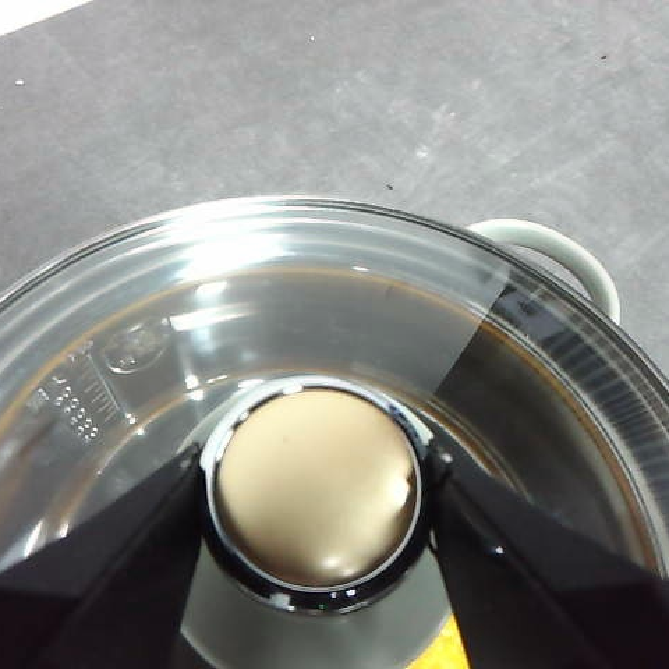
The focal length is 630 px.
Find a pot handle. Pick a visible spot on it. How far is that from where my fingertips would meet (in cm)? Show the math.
Where the fingertips would meet: pixel (315, 462), depth: about 13.3 cm
Pot handle: pixel (556, 250), depth: about 24.6 cm
Forward = object depth - fingertip depth = 24.6 - 13.3 = 11.3 cm
Right of the fingertips: about 9.3 cm
Down from the fingertips: about -6.0 cm
Straight-line distance = sqrt(forward^2 + right^2 + down^2) = sqrt(11.3^2 + 9.3^2 + (-6.0)^2) = 15.8 cm
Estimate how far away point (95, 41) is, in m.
0.48
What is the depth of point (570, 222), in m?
0.41
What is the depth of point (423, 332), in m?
0.23
